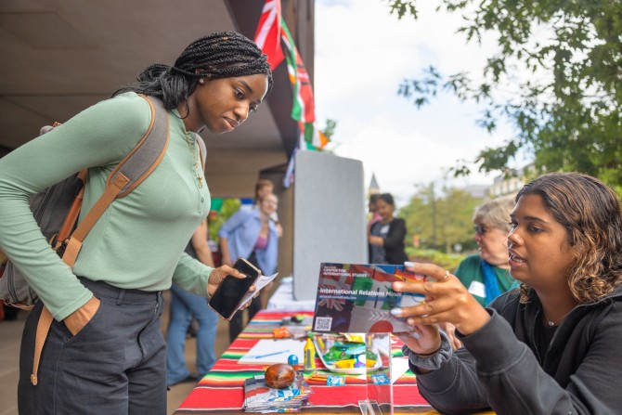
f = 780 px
is the brown backpack strap at (111, 192) thinner than 0.13 m across
Reply YES or NO. YES
Quick one: depth of the brown backpack strap at (111, 192)? around 1.82 m
Can you estimate how wide the black smartphone actually is? around 0.07 m
What's the camera depth reading for the woman with glasses at (490, 252)? around 3.25 m
Report the depth value at the black smartphone. around 2.13 m
